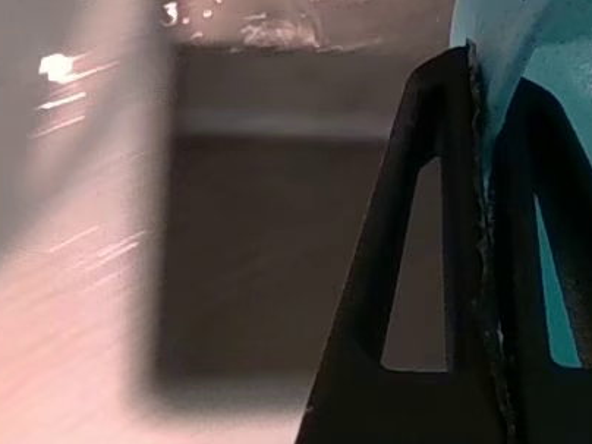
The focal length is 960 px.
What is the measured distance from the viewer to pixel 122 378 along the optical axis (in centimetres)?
33.7

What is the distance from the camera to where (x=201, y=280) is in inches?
12.95

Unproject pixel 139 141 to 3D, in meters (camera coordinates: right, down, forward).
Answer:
(-0.046, -0.025, 0.297)

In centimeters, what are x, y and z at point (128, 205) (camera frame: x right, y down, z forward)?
(-5.1, -0.5, 30.7)

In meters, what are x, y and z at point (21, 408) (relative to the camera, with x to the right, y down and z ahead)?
(-0.089, 0.061, 0.333)

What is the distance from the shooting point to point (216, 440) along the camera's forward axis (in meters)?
0.359

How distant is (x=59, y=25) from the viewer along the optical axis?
10.80 inches

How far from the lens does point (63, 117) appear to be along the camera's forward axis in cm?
28.8

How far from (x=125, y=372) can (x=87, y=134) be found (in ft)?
0.291

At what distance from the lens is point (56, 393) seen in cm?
33.4

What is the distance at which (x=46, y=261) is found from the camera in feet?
1.014

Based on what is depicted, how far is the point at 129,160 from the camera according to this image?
0.300 metres

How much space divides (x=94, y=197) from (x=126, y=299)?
3.9 centimetres

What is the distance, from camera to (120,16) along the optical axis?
0.277 m
